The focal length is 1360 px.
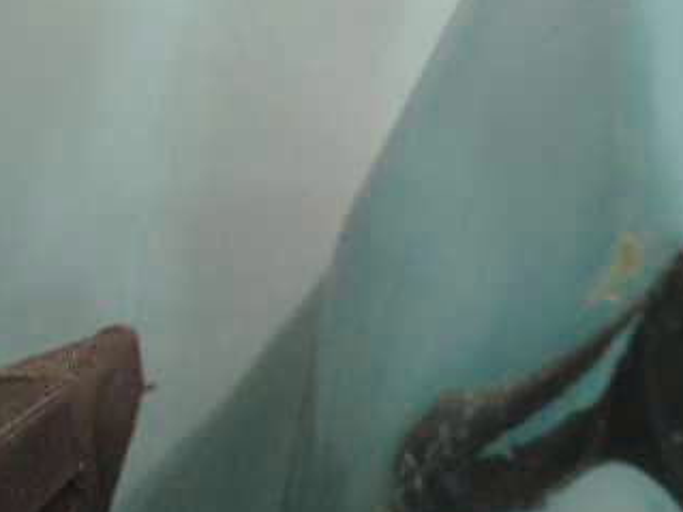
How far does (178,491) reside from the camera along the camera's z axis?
0.18 m

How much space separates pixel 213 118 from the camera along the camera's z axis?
199mm

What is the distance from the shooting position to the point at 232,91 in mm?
202

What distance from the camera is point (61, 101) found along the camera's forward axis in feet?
0.64

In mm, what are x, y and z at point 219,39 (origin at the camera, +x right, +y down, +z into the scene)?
(-18, -32, 207)

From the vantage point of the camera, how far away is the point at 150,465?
0.589 feet

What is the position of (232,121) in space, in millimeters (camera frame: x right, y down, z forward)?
(-16, -20, 199)

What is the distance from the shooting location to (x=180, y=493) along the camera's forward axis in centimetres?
17.9

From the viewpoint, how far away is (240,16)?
210 millimetres

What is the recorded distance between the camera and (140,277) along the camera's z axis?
18.2 centimetres

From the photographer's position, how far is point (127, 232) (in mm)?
186

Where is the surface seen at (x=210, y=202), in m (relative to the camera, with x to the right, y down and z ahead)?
(-0.018, -0.007, 0.191)
